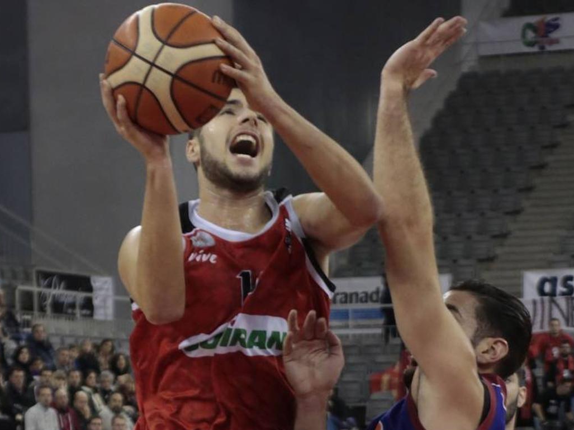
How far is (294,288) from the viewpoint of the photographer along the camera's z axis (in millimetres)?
3723

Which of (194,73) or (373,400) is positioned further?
(373,400)

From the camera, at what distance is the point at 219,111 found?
11.3 ft

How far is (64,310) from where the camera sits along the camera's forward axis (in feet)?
51.2

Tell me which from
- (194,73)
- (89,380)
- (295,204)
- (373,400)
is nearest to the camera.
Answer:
(194,73)

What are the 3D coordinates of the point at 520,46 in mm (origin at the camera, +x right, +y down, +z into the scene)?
(4222, -3056, 22377)

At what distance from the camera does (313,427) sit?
361 cm

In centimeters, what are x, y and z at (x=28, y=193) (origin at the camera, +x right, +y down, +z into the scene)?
(-383, -32, 1839)

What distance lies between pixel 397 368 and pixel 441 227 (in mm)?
5656

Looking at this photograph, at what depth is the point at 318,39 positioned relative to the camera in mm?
20621

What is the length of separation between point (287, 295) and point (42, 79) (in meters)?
14.9

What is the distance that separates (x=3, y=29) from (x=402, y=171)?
55.2 ft

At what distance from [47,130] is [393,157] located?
15.2 m

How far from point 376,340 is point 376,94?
6.82m

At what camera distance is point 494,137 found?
2084 cm

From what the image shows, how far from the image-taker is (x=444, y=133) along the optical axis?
21.4m

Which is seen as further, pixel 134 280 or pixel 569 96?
pixel 569 96

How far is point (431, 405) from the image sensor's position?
3.27 m

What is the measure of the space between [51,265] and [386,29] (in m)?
7.76

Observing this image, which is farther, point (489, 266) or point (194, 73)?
point (489, 266)

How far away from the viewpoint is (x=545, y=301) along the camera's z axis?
14592mm

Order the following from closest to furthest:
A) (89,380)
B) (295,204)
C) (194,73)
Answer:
(194,73) < (295,204) < (89,380)

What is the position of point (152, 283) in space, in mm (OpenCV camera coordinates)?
(-366, 188, 3387)
